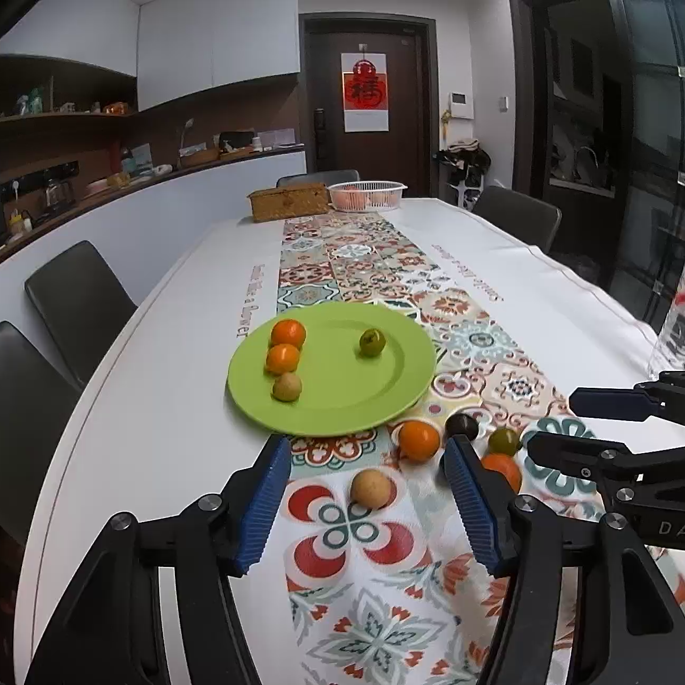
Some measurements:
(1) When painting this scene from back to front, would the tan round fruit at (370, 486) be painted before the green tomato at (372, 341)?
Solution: no
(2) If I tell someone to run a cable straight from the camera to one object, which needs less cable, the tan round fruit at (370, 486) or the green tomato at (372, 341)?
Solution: the tan round fruit
